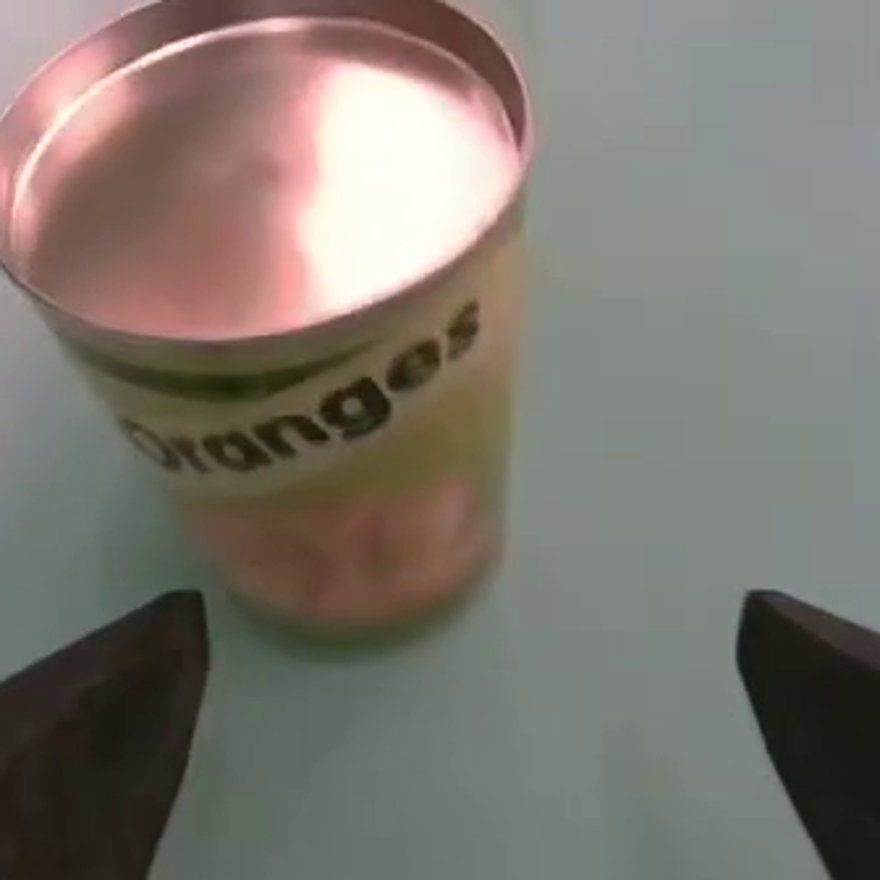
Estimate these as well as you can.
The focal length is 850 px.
[request] Which vertical way does the arm shift, in its camera's picture, to aim straight at the can at (250,192)?
1: down
2: up
[reply] 2: up
[request] How much more must the gripper move forward for its fingers to be level with the can at (250,192) in cm?
[reply] 1.9 cm
[request] Sideways, where's the can at (250,192) compared to the fingertips?
1: 3.0 cm to the right
2: 3.0 cm to the left
[reply] 2: 3.0 cm to the left
